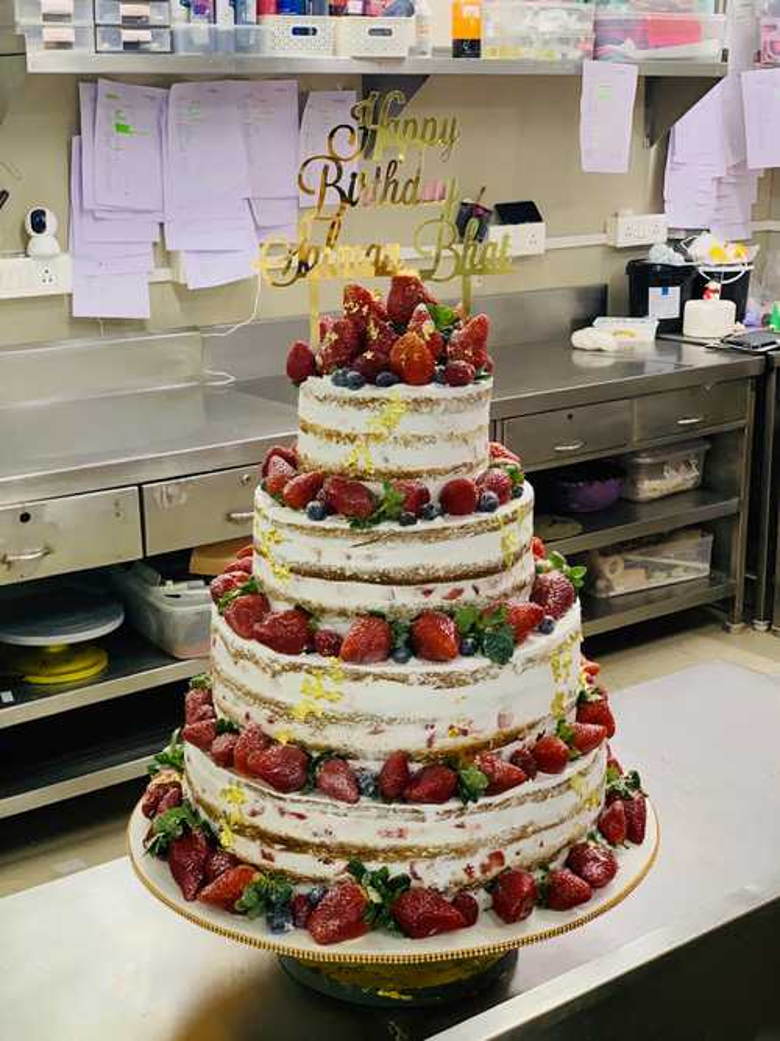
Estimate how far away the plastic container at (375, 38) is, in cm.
353.5
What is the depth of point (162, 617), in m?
3.135
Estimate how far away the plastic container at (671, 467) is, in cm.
425.0
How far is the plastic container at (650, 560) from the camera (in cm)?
427.3
